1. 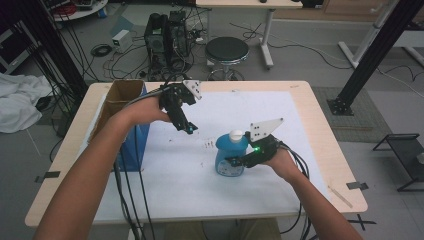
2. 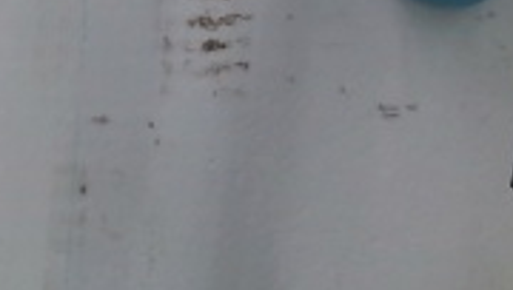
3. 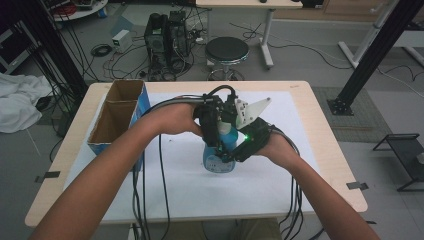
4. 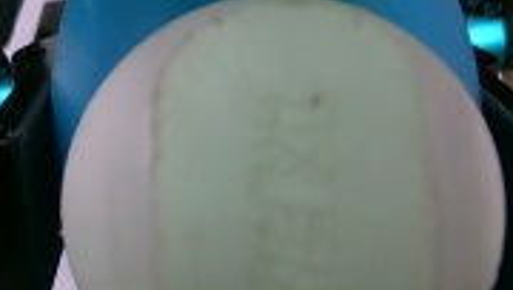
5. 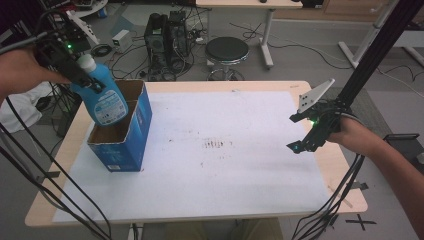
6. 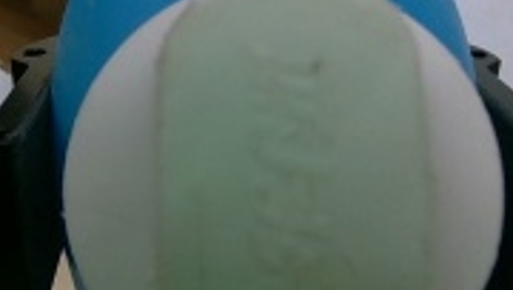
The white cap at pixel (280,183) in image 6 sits six centimetres from the camera.
